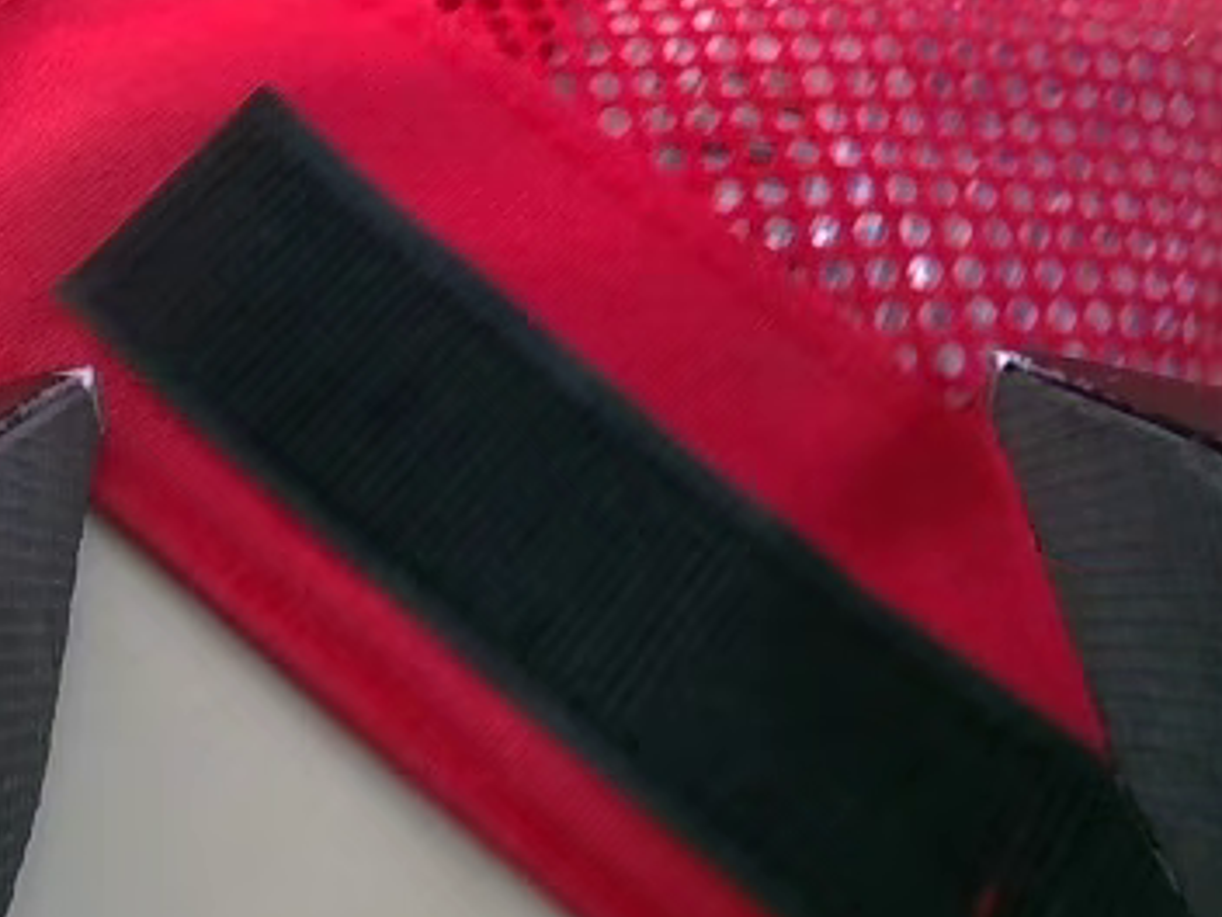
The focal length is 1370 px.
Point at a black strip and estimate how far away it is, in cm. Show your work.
Pixel: (914, 821)
Endpoints: (610, 768), (801, 539)
Span in the image = √((801 - 610)² + (768 - 539)²) = 298 px
Actual span ≈ 2.2 cm
Depth = focal length × actual span / span in the image = 1370 × 2.2 / 298 = 10.1 cm
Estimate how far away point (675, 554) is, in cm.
10.1
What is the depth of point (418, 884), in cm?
9.4
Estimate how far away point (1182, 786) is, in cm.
7.8
